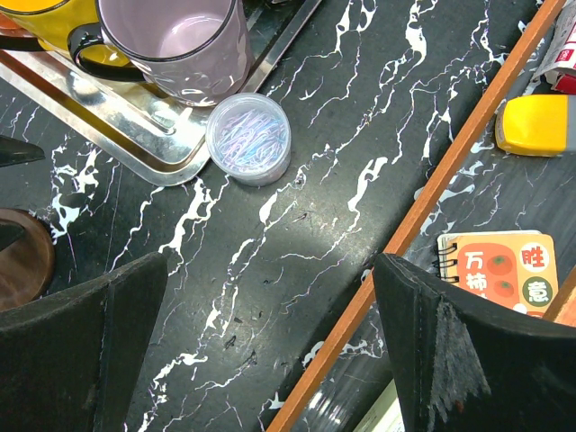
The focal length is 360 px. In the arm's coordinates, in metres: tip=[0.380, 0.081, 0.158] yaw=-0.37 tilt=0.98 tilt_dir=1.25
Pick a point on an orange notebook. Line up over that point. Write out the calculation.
Orange notebook: pixel (498, 270)
Spot straight below the gripper: (288, 257)
Gap right in the picture ≈ 0.158 m
Gap up in the picture ≈ -0.010 m
Picture right, in the arm's axes = (cos(yaw), sin(yaw)) = (cos(-0.37), sin(-0.37)) = (0.932, -0.362)
Picture up, in the arm's axes = (-sin(yaw), cos(yaw)) = (0.362, 0.932)
Move = gap right · picture right + gap up · picture up = 0.158 · (0.932, -0.362) + (-0.010) · (0.362, 0.932) = (0.144, -0.067) m
Goal = tip + move = (0.380, 0.081) + (0.144, -0.067) = (0.524, 0.014) m
Distance to move = √(0.144² + (-0.067)²) = 0.159 m
Lined up before moving (within 0.02 m)? 0.159 ≥ 0.02, so no
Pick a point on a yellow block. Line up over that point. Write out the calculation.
Yellow block: pixel (535, 124)
Spot straight below the gripper: (288, 257)
Gap right in the picture ≈ 0.188 m
Gap up in the picture ≈ 0.098 m
Picture right, in the arm's axes = (cos(yaw), sin(yaw)) = (cos(-0.37), sin(-0.37)) = (0.932, -0.362)
Picture up, in the arm's axes = (-sin(yaw), cos(yaw)) = (0.362, 0.932)
Move = gap right · picture right + gap up · picture up = 0.188 · (0.932, -0.362) + 0.098 · (0.362, 0.932) = (0.211, 0.023) m
Goal = tip + move = (0.380, 0.081) + (0.211, 0.023) = (0.591, 0.104) m
Distance to move = √(0.211² + 0.023²) = 0.212 m
Lined up before moving (within 0.02 m)? 0.212 ≥ 0.02, so no
